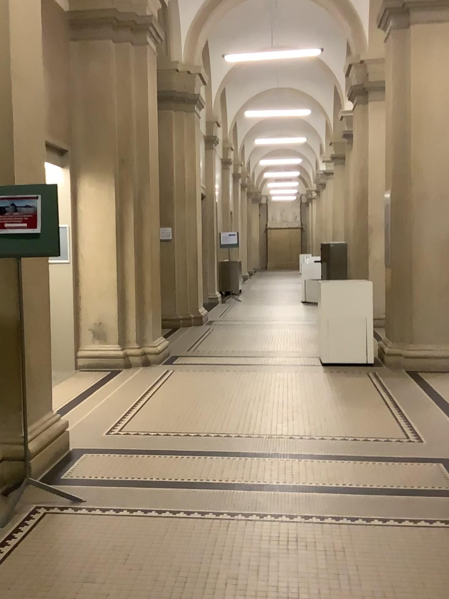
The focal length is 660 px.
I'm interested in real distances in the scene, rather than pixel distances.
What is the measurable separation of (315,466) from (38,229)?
2.28m

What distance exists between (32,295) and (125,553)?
178 cm

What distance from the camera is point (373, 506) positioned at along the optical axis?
12.0ft

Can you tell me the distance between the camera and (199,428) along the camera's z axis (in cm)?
499

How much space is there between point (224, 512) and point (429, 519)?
1068 millimetres

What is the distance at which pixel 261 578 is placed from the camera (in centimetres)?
293

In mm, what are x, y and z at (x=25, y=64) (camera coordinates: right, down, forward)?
(-1274, -1504, 4155)

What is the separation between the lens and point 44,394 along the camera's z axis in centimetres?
416

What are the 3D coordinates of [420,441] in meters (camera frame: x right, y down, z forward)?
(1.36, 0.98, 4.68)

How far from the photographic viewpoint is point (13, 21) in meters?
4.04

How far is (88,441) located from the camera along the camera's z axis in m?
4.77

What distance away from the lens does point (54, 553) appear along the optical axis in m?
3.14

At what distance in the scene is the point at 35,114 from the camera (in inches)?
169

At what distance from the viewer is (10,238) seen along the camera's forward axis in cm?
362

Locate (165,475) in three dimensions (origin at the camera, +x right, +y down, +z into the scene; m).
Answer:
(-0.37, 1.10, 4.16)
